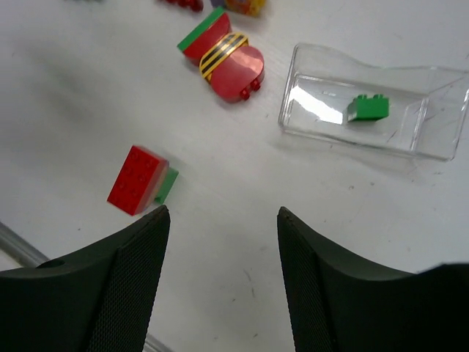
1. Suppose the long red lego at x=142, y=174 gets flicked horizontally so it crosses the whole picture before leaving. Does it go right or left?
right
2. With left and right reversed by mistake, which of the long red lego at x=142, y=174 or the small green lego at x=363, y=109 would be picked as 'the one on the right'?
the long red lego
